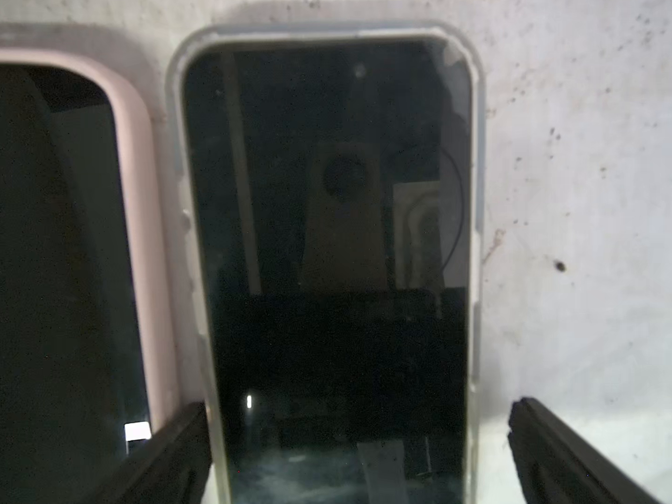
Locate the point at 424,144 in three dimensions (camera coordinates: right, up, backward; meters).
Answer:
(0.023, 0.026, -0.079)

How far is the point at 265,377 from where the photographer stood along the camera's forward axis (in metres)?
0.092

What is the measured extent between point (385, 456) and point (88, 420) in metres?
0.086

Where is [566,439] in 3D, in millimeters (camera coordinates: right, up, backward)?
(53, -40, -70)

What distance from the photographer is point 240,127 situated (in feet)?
0.260

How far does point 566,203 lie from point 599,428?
0.246ft

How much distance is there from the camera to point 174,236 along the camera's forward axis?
0.089m

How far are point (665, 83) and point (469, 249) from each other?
0.076 metres

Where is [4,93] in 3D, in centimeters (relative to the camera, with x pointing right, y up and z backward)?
(-7.8, 3.5, -7.9)

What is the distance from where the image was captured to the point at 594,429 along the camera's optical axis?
104mm

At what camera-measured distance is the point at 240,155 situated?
0.081 m

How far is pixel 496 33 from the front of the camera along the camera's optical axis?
8.2 centimetres

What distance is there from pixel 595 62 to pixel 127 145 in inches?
5.00

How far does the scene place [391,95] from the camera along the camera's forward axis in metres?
0.077

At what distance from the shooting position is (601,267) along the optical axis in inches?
3.69

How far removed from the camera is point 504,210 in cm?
9.2

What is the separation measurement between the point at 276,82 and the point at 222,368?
0.072 meters

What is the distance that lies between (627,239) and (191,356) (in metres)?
0.137
